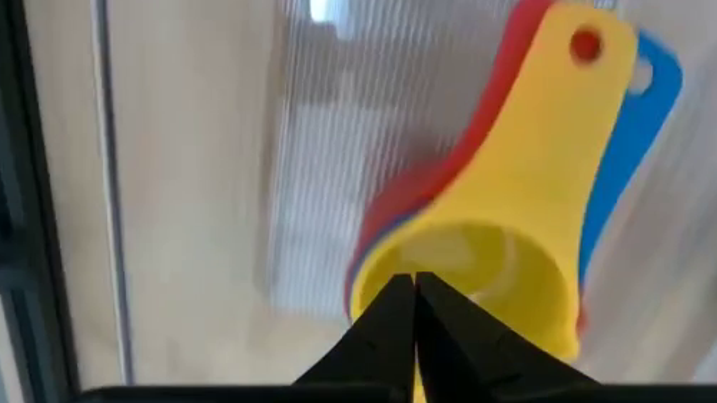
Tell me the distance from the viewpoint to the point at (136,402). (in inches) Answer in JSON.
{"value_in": 1.4}
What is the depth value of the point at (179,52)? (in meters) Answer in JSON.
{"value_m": 0.190}
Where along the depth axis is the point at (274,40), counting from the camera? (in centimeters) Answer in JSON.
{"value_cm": 18.6}
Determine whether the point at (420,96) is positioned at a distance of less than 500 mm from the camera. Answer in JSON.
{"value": true}
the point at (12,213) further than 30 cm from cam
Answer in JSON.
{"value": false}
